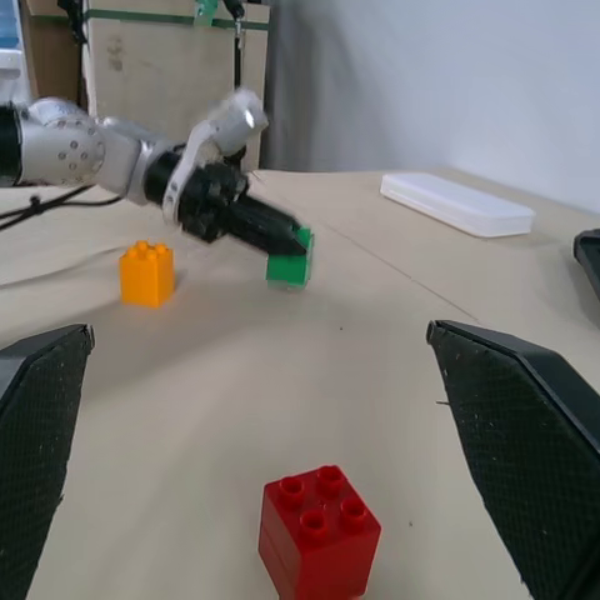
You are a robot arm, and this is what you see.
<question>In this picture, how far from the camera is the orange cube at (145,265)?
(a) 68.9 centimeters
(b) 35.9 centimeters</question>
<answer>(b) 35.9 centimeters</answer>
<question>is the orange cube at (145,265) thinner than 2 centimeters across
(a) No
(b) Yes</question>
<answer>(a) No</answer>
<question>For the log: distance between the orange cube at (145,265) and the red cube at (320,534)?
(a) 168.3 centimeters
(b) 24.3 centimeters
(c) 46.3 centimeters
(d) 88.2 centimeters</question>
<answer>(b) 24.3 centimeters</answer>
